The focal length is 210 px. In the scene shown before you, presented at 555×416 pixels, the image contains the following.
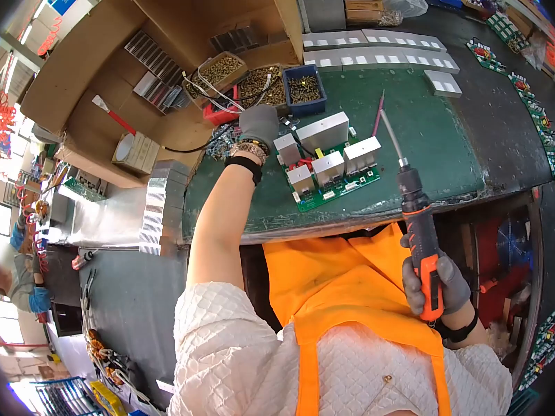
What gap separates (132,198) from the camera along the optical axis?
640 millimetres

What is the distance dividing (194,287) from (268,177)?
1.031 feet

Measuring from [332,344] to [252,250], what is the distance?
66.9cm

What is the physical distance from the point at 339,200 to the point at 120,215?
0.738 metres

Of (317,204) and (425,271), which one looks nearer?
(425,271)

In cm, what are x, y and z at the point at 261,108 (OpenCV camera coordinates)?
(-3.4, -21.3, 42.3)

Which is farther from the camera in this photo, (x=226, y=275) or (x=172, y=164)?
(x=172, y=164)

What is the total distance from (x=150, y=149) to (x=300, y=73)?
51.0 centimetres

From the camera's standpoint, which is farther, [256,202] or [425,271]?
[256,202]

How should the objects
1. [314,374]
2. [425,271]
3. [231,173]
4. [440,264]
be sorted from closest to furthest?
1. [314,374]
2. [440,264]
3. [425,271]
4. [231,173]

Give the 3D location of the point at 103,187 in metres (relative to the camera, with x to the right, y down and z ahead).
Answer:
(-0.706, -0.077, 0.647)

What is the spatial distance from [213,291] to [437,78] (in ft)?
2.381

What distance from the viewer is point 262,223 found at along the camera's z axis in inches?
18.31

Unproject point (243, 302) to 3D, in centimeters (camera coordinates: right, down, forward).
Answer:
(-4.2, 11.6, 24.2)

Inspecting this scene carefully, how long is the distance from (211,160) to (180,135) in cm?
16.9

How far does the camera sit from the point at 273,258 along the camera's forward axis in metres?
0.568

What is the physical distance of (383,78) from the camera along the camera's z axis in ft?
1.522

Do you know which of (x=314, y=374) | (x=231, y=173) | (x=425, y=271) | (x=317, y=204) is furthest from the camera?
(x=317, y=204)

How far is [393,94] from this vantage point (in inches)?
17.72

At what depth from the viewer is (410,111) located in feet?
1.405

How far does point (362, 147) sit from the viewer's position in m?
0.357

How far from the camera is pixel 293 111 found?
499 millimetres

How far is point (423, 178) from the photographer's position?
0.396 m
